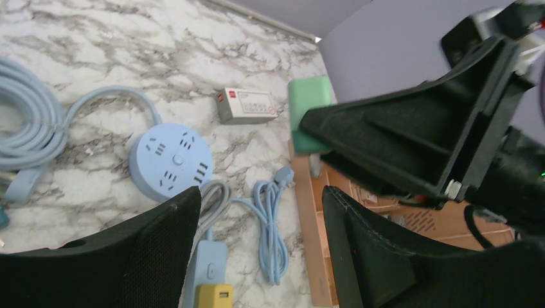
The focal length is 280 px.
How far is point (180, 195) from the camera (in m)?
0.13
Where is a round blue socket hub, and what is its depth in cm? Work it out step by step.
Position in the image: (171, 160)
Edge pixels: (131, 175), (206, 144)
Size in the image = √((206 − 131)² + (175 − 144)²) = 81 px
Real size ≈ 11.1 cm
Distance from the camera = focal length × real size / size in the image = 280 × 11.1 / 81 = 38.4 cm
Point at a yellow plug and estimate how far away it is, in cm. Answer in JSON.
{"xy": [214, 294], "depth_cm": 30.7}
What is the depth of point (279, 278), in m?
0.44
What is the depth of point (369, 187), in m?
0.20
